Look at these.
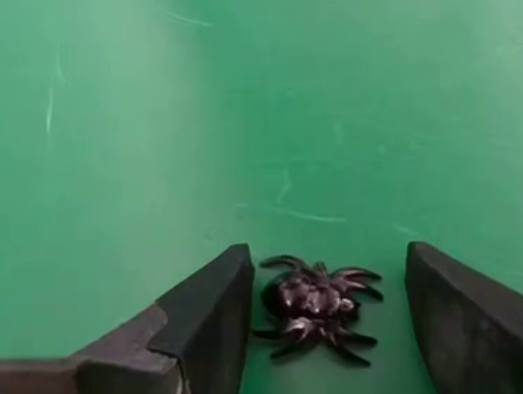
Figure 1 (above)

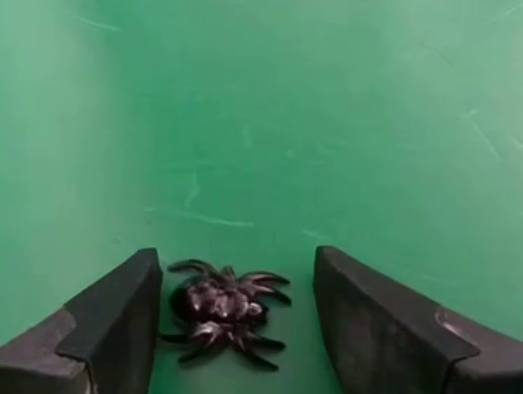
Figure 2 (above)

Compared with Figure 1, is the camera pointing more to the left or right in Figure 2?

right

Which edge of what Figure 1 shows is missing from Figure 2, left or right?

left

